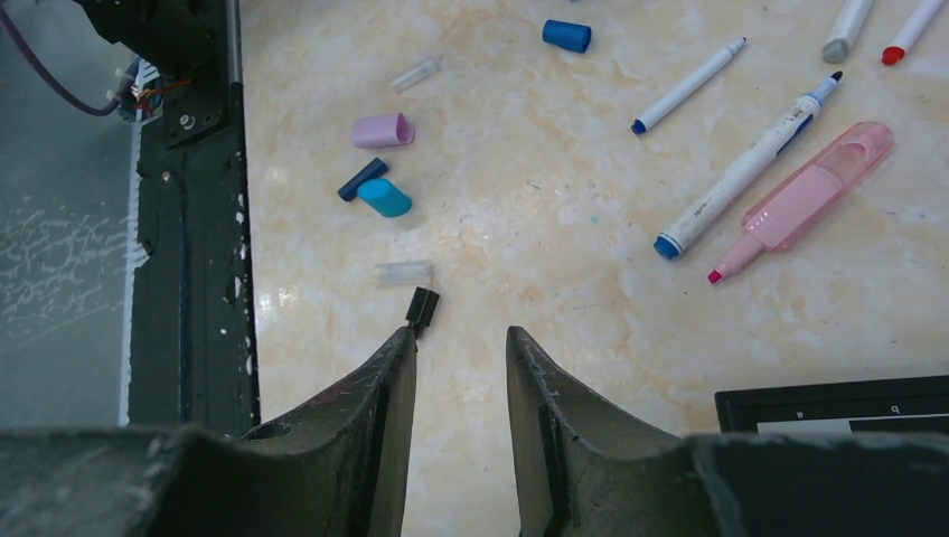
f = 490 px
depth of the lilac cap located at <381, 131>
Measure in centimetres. approximately 35.0 centimetres
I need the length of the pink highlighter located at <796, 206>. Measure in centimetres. approximately 11.7 centimetres
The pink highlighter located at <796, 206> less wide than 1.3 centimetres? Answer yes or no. no
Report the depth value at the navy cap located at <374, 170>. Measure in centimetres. approximately 35.3 centimetres
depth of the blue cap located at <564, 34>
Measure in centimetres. approximately 32.5 centimetres
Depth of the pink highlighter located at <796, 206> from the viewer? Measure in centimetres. approximately 24.8 centimetres
